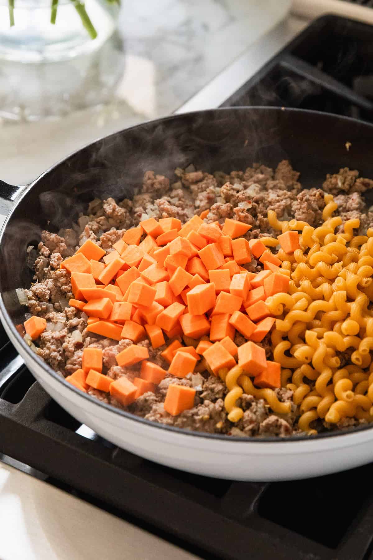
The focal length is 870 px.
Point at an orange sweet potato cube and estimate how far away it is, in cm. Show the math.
Location: (251, 358)
Edges: (245, 343), (259, 373)
Size in pixels = √((259 − 245)² + (373 − 343)²) = 33 px
True size ≈ 2.1 cm
Depth = focal length × true size ÷ size in pixels = 870 × 2.1 ÷ 33 = 55.4 cm
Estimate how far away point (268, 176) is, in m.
0.698
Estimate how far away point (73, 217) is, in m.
0.663
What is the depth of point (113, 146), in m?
0.663
